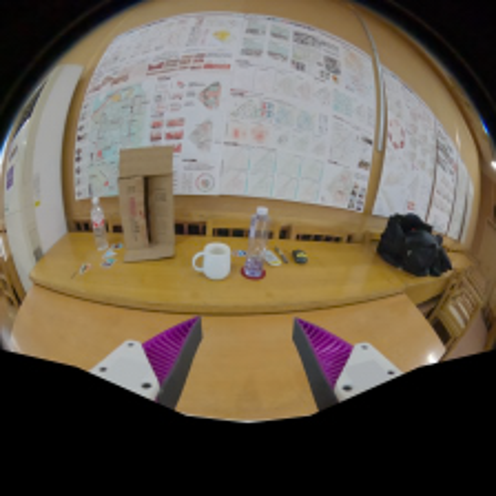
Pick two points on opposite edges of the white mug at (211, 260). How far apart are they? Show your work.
Actual size ≈ 10.6 cm
Edges: (211, 244), (211, 277)
Apparent size = 277 - 244 = 33 px
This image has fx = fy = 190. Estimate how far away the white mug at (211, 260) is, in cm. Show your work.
Depth = focal length × actual size / apparent size = 190 × 10.6 / 33 = 61.0 cm
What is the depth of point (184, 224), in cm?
93.1
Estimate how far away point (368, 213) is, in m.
1.012
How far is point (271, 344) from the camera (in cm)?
47.6
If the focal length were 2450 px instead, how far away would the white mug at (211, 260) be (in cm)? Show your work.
Depth = focal length × actual size / apparent size = 2450 × 10.6 / 33 = 787.0 cm
